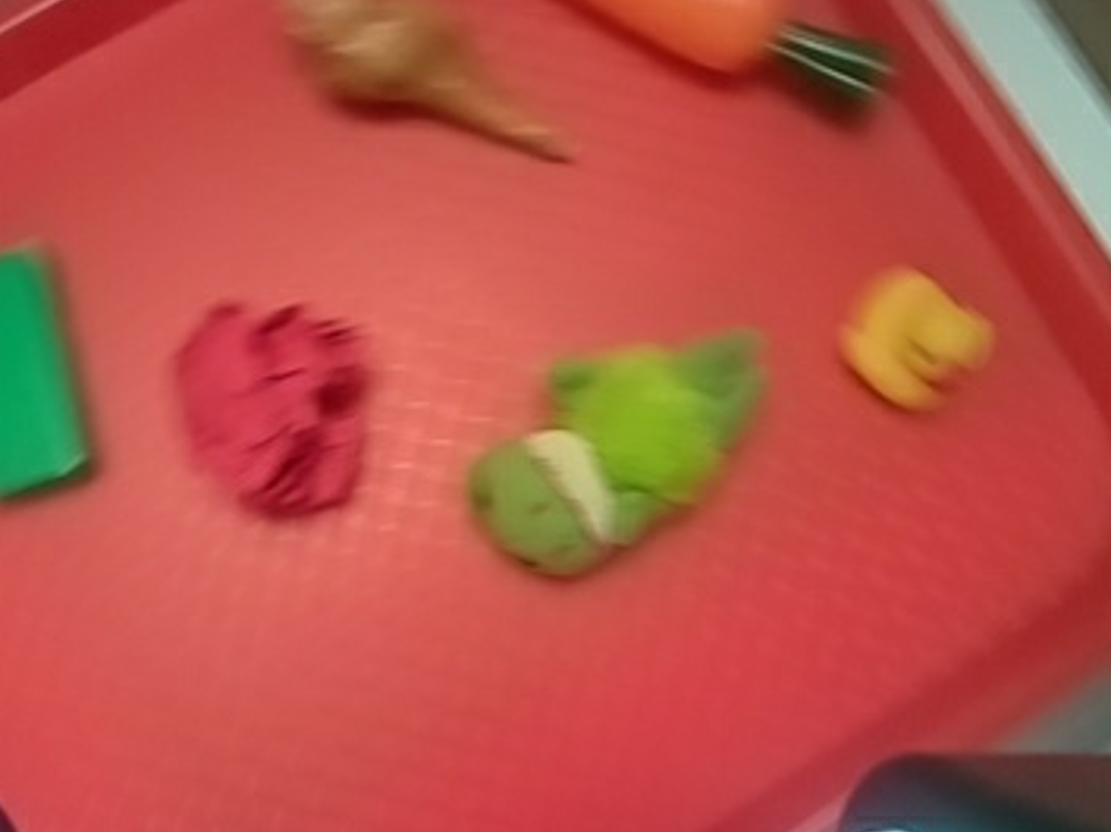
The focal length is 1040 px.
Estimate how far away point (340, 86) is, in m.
0.26
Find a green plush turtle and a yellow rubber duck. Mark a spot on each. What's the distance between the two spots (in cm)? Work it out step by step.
Green plush turtle: pixel (648, 419), depth: about 23.9 cm
Yellow rubber duck: pixel (911, 337), depth: about 25.0 cm
Difference across the image: about 7.1 cm
Depth difference = 25.0 - 23.9 = 1.1 cm
Distance = sqrt(difference across the image^2 + depth difference^2) = sqrt(7.1^2 + 1.1^2) = 7.2 cm
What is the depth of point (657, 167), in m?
0.28
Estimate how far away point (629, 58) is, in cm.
27.9
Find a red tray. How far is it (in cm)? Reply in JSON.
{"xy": [368, 795], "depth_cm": 25.9}
